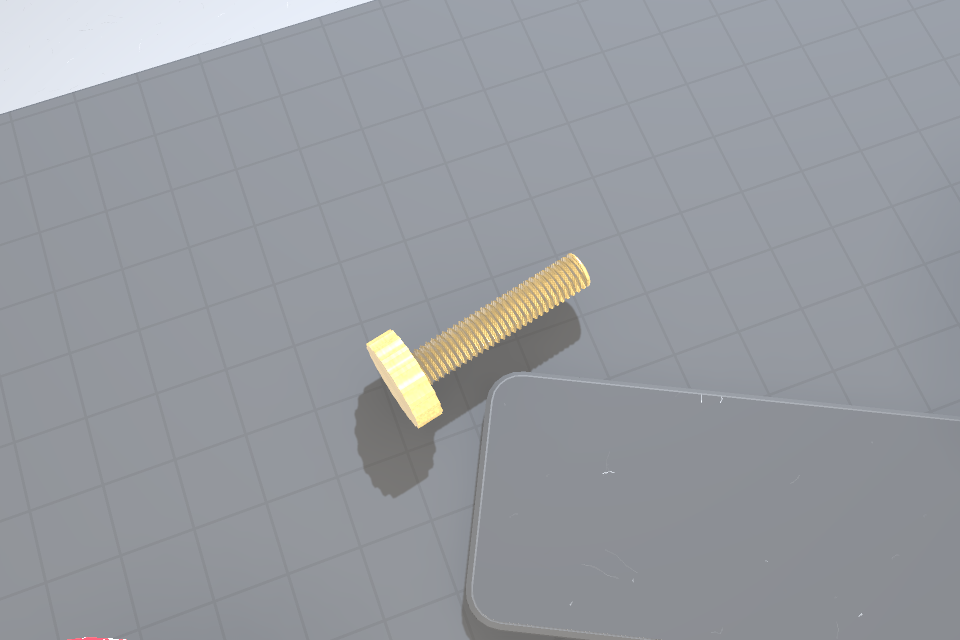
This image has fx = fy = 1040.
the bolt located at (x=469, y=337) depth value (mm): 303
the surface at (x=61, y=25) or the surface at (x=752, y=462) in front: surface at (x=752, y=462)
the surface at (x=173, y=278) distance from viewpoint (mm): 329
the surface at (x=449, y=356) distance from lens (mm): 300
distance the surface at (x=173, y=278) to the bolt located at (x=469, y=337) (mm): 99
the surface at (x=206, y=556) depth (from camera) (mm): 300
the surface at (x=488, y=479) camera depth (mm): 299
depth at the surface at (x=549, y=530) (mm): 294
